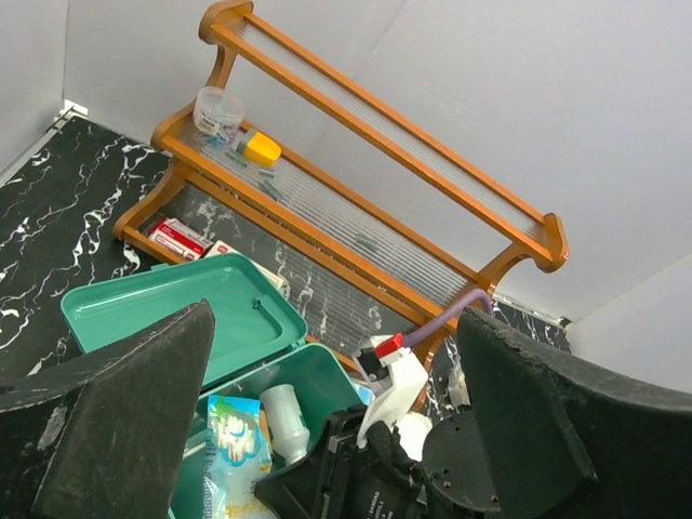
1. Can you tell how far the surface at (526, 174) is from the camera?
773 mm
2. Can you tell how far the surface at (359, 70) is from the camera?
655 mm
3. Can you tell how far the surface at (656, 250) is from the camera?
881 mm
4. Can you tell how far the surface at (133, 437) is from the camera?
94 mm
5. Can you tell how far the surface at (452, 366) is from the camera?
741 mm
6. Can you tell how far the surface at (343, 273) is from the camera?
729 mm
